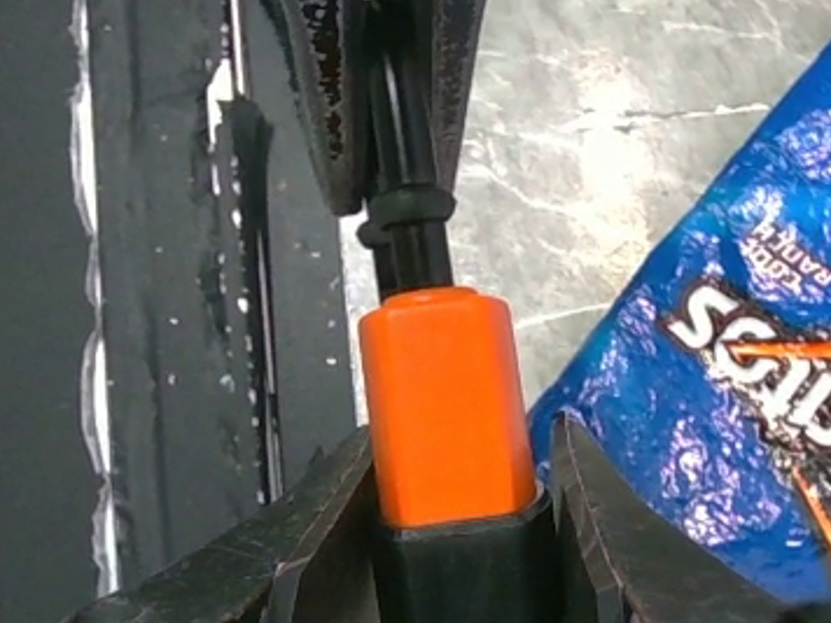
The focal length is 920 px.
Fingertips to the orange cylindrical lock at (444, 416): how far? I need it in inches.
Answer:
About 1.7 inches
